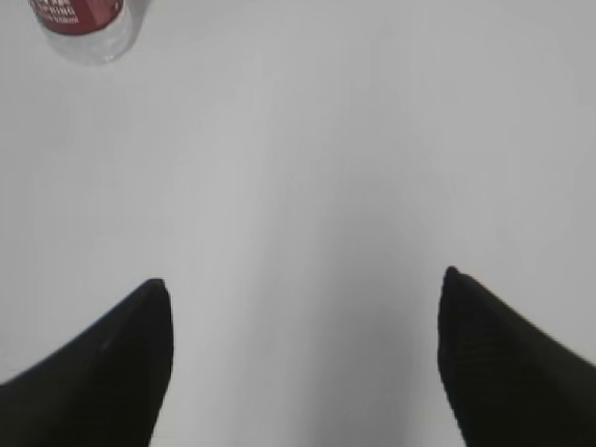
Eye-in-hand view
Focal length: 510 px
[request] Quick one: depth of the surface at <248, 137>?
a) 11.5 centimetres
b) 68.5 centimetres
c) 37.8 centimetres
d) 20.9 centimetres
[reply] c
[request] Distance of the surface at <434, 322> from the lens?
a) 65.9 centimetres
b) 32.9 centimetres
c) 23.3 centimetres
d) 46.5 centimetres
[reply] b
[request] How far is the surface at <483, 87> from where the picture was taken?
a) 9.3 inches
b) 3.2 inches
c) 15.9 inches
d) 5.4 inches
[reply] c
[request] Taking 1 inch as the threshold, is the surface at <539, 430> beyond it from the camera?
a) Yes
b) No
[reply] a
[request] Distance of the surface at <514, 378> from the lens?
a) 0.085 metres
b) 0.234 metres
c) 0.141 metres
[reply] a
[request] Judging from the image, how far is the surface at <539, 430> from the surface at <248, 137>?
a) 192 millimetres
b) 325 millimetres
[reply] b
